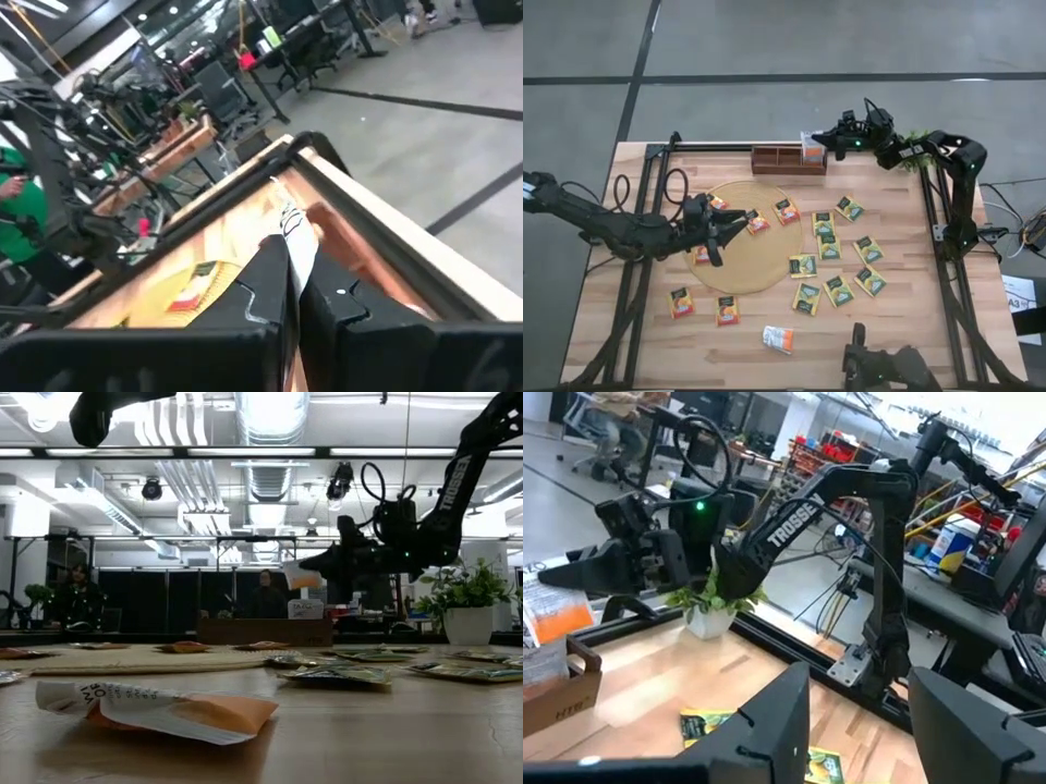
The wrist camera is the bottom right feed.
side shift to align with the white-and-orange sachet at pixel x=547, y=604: Left 11.1 inches
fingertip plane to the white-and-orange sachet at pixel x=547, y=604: 10.1 inches
